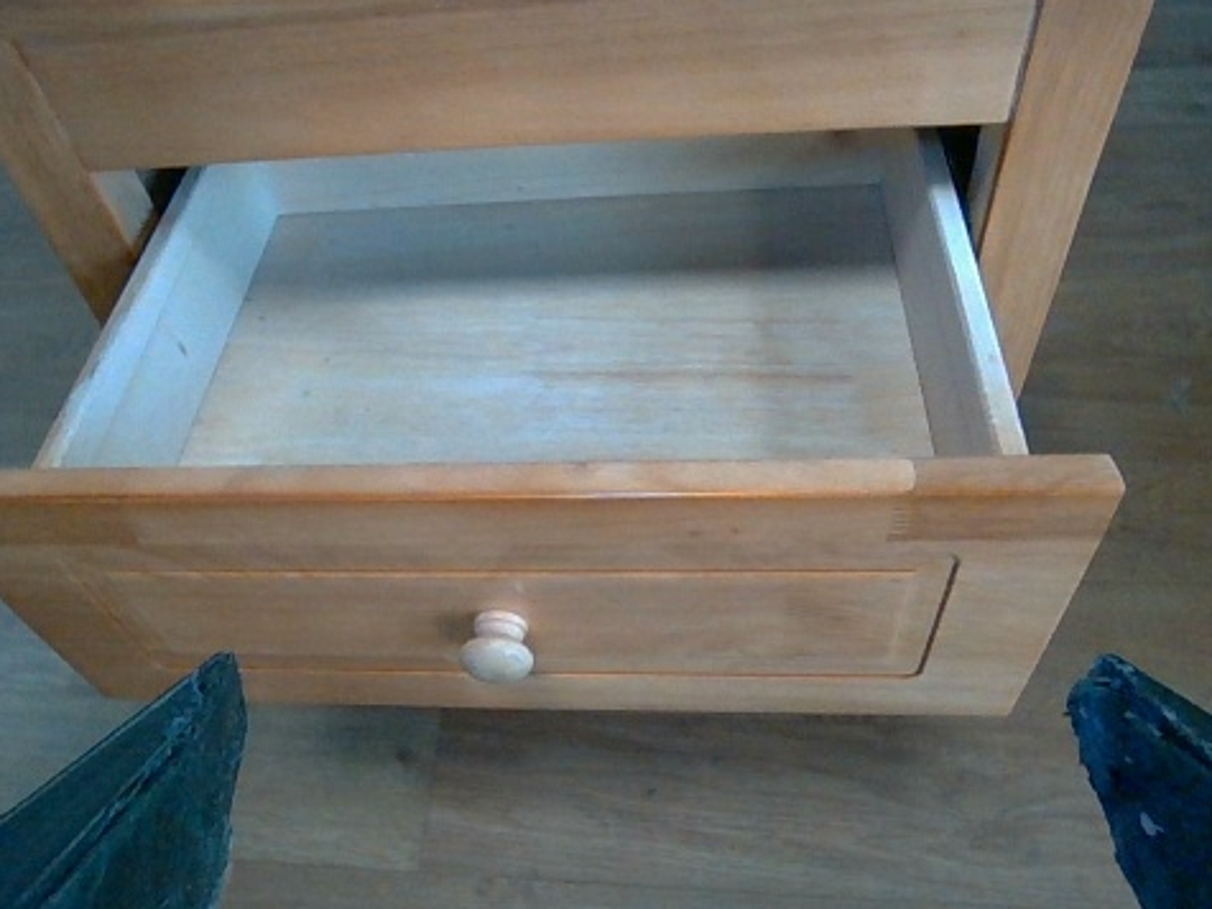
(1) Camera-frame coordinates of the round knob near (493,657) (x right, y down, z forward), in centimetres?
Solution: (-2.2, 6.8, 33.6)
